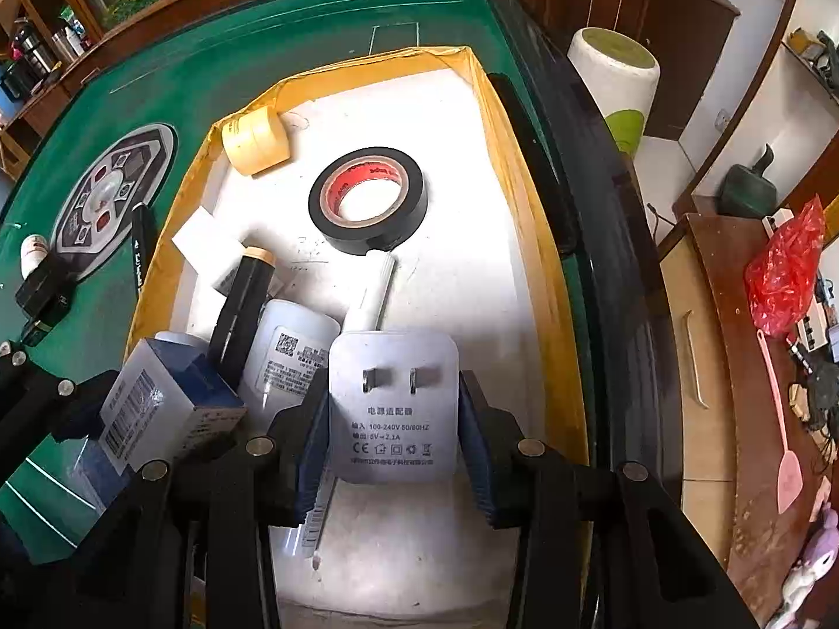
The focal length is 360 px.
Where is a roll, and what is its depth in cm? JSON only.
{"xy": [392, 227], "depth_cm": 16.6}
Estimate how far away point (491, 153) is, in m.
0.164
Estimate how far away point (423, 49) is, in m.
0.176
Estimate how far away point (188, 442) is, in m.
0.094
